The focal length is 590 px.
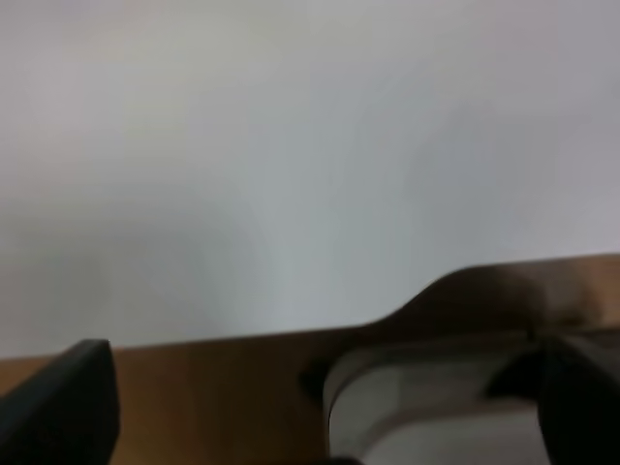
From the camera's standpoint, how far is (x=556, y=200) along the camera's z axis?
11.91 inches

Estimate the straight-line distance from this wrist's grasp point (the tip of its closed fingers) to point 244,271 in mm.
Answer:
172

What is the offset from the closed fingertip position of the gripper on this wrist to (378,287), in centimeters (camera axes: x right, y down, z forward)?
(2.8, -0.4, 17.3)

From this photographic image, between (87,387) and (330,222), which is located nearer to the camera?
(87,387)

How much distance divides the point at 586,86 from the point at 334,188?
5.47 inches

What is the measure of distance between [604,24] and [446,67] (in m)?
0.09

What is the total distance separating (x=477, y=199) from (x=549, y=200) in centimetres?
3.8

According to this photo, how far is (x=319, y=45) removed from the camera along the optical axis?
290 millimetres

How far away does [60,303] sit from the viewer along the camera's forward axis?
0.932ft

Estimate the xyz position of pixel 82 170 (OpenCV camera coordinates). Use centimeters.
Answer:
(-11.1, -3.2, 28.2)

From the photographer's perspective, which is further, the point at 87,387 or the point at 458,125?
the point at 458,125

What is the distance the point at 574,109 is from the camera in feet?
0.99

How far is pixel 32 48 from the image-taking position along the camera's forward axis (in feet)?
0.91

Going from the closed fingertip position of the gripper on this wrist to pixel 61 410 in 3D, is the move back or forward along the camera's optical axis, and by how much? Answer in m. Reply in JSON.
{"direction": "back", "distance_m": 0.024}

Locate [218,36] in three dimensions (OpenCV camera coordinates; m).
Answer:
(-0.047, -0.096, 0.285)

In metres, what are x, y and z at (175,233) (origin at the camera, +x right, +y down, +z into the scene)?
(-0.068, -0.001, 0.287)

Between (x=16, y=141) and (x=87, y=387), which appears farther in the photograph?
(x=16, y=141)

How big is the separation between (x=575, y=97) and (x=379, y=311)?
148 millimetres

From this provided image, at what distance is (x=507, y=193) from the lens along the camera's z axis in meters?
0.30

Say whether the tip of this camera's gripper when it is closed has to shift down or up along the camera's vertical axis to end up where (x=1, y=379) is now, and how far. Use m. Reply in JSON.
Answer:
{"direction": "down", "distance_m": 0.039}

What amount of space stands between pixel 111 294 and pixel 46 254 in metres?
0.04

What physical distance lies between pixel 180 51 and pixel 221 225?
3.36 inches

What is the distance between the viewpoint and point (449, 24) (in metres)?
0.29

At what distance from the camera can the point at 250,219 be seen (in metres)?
0.29

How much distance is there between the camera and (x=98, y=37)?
0.920 ft
